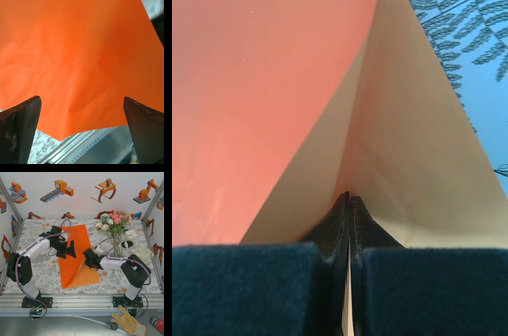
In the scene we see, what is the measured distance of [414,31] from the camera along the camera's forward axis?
108 mm

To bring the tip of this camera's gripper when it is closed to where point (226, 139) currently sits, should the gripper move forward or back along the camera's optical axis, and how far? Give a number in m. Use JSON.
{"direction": "forward", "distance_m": 0.030}

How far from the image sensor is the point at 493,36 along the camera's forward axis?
0.097 meters

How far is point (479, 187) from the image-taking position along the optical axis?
0.383ft

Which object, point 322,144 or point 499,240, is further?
point 322,144

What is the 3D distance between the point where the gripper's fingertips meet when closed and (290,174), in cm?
4.2

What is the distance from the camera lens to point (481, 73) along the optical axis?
0.103 meters

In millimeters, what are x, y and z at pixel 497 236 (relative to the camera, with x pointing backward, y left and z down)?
(-120, -71, 31)

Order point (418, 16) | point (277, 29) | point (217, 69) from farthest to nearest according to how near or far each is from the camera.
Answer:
point (217, 69) > point (277, 29) > point (418, 16)

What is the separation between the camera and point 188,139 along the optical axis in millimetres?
197

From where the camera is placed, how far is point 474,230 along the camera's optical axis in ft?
0.407

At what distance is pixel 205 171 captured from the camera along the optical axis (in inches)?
7.94

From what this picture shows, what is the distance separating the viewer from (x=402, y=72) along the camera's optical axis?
0.115 m

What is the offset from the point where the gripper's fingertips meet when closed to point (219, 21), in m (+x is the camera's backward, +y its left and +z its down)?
(-0.002, 0.072, -0.098)

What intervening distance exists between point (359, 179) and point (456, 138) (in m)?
0.052

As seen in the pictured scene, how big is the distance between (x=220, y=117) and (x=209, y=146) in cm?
2.6

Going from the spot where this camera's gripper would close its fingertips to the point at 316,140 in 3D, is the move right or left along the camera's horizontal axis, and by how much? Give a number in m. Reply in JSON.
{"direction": "left", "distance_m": 0.019}

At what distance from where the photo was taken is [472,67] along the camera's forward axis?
103mm

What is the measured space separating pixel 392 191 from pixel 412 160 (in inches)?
0.81

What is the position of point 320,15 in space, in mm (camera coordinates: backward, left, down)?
(-124, 9, -69)

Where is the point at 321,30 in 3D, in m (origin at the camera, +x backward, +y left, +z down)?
(-0.126, 0.008, -0.063)

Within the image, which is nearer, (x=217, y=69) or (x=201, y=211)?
(x=217, y=69)

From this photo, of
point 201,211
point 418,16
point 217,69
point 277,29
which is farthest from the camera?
point 201,211

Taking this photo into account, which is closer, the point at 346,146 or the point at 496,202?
the point at 496,202

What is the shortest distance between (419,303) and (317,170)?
12.7cm

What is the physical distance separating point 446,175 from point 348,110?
0.180 feet
